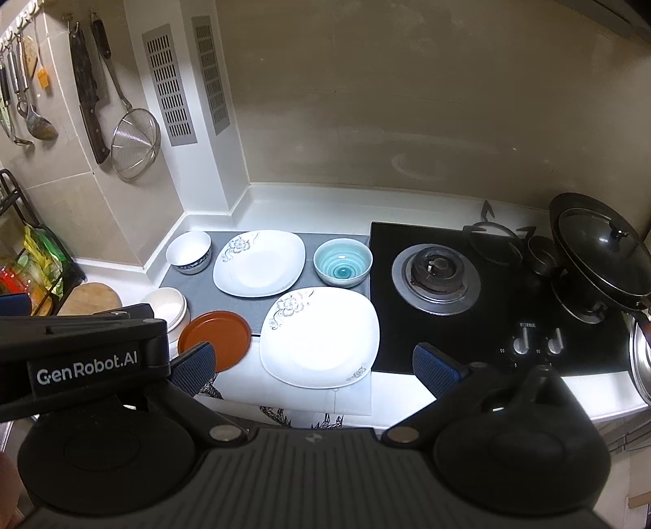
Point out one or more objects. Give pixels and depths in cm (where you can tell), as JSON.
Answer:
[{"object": "brown plate", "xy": [215, 339]}, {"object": "lidded black wok", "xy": [598, 252]}, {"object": "gas hob", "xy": [435, 277], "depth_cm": 59.0}]

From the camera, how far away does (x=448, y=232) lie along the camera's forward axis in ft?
2.378

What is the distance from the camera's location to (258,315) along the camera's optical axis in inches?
23.39

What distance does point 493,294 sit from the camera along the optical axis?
58.1cm

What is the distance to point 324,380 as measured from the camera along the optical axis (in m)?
0.495

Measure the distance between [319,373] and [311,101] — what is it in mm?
609

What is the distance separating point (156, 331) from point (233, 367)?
469 millimetres

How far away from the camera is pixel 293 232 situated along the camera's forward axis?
76.8 centimetres

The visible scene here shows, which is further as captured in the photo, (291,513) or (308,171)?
(308,171)

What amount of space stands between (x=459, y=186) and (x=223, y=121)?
64.3 cm

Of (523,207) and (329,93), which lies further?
(523,207)

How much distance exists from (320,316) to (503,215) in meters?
0.589

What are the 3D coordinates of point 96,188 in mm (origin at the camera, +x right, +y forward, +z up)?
(-453, 478, 181)

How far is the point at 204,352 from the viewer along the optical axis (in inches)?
5.30

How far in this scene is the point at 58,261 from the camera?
61.4 cm

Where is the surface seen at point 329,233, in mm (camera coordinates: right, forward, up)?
(31, 752, 108)

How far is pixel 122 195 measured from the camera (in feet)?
1.787

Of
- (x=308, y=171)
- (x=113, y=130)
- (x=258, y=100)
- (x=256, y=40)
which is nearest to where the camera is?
(x=113, y=130)
